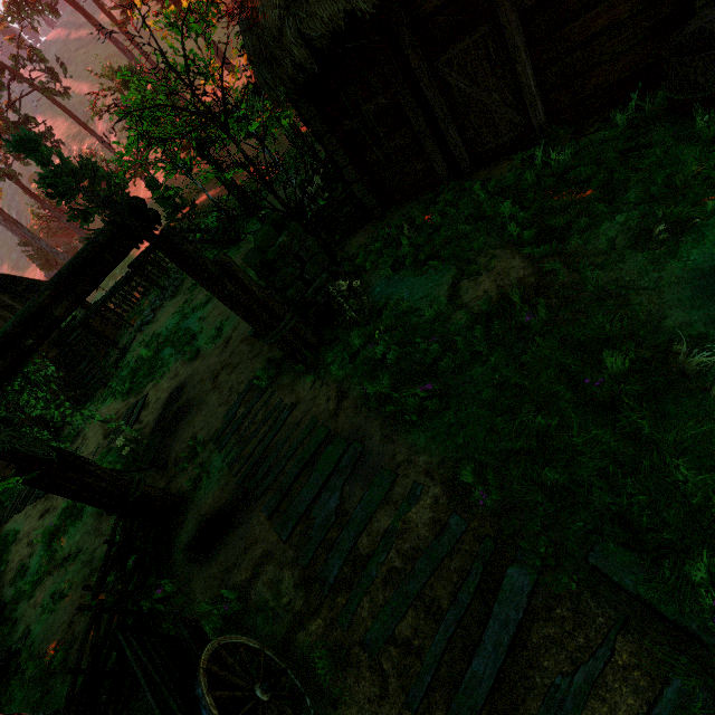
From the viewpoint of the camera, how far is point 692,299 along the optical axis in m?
3.22

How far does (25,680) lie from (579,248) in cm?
1035

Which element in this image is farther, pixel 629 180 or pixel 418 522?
pixel 629 180

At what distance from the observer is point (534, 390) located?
3.51 metres

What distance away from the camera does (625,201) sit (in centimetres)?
424

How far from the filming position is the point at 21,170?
6938 cm

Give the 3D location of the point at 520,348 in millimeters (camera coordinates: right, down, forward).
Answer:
(1797, -105, 3953)

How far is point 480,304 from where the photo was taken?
466cm

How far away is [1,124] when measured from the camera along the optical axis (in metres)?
34.7

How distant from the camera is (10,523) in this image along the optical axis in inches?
483

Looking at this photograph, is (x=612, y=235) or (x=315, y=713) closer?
(x=315, y=713)

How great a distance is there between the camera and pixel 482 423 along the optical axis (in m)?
3.69

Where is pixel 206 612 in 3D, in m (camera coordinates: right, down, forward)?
(-1.91, 3.22, 4.50)

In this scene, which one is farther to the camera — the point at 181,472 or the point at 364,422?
the point at 181,472

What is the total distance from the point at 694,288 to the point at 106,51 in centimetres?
9386

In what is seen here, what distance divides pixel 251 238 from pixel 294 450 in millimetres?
10923

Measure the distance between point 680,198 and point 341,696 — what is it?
19.1 ft

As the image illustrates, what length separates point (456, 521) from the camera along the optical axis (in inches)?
133

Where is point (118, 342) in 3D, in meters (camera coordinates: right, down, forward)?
(-12.97, -0.82, 19.44)

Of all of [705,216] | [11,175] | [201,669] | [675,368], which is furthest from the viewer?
[11,175]

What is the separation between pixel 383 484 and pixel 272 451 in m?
2.35

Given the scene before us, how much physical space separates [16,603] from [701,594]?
12038 millimetres

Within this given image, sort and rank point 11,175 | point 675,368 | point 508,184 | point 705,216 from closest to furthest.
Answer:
point 675,368, point 705,216, point 508,184, point 11,175
